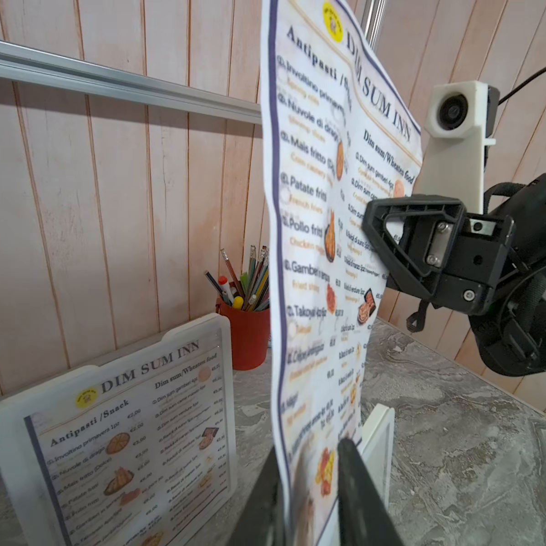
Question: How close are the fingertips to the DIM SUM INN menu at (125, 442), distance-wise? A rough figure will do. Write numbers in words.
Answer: Two hundred ten millimetres.

